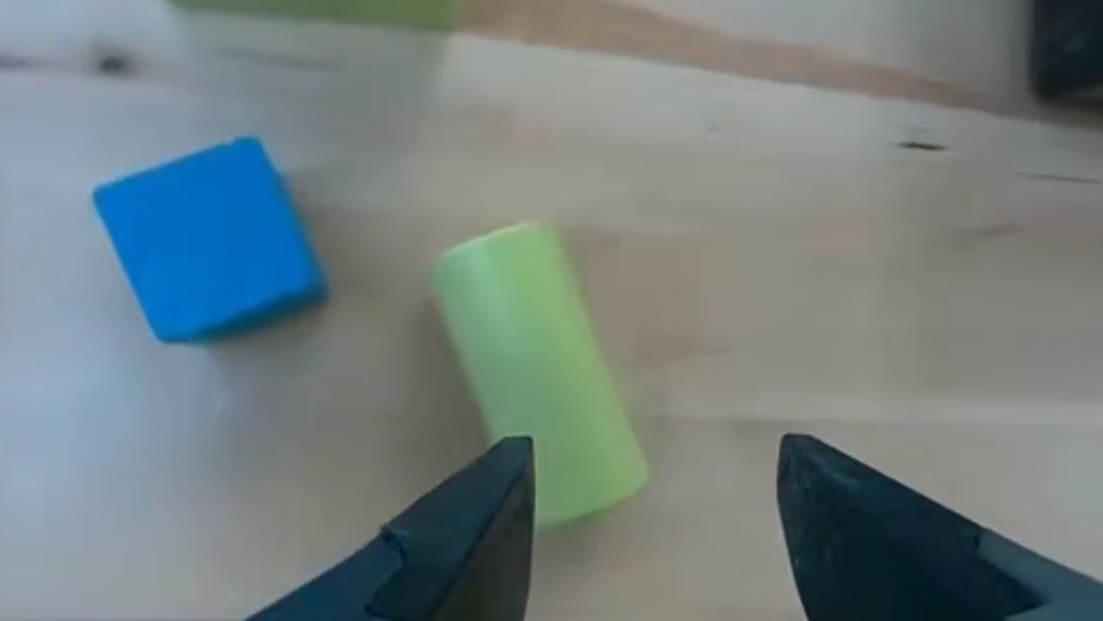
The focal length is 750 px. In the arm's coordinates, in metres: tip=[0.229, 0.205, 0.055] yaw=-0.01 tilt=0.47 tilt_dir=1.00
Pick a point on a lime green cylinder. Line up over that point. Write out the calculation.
Lime green cylinder: pixel (538, 373)
Going straight down, the gripper lands at: (591, 448)
Error right in the image ≈ -0.011 m
Error up in the image ≈ 0.015 m
Image right, in the arm's axes = (cos(yaw), sin(yaw)) = (cos(-0.01), sin(-0.01)) = (1.000, -0.010)
Image up, in the arm's axes = (-sin(yaw), cos(yaw)) = (0.010, 1.000)
Move = error right * image right + error up * image up = -0.011 * (1.000, -0.010) + 0.015 * (0.010, 1.000) = (-0.011, 0.015) m
Target = tip + move = (0.229, 0.205) + (-0.011, 0.015) = (0.218, 0.220) m
Distance to move = sqrt((-0.011)^2 + 0.015^2) = 0.019 m
Lined up already (within 0.02 m)? 0.019 < 0.02, so yes
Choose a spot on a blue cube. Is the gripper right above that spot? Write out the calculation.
Blue cube: pixel (207, 235)
Going straight down, the gripper lands at: (591, 448)
Error right in the image ≈ -0.072 m
Error up in the image ≈ 0.040 m
Image right, in the arm's axes = (cos(yaw), sin(yaw)) = (cos(-0.01), sin(-0.01)) = (1.000, -0.010)
Image up, in the arm's axes = (-sin(yaw), cos(yaw)) = (0.010, 1.000)
Move = error right * image right + error up * image up = -0.072 * (1.000, -0.010) + 0.040 * (0.010, 1.000) = (-0.072, 0.041) m
Target = tip + move = (0.229, 0.205) + (-0.072, 0.041) = (0.157, 0.246) m
Distance to move = sqrt((-0.072)^2 + 0.041^2) = 0.083 m
Lined up (within 0.02 m)? 0.083 >= 0.02, so no
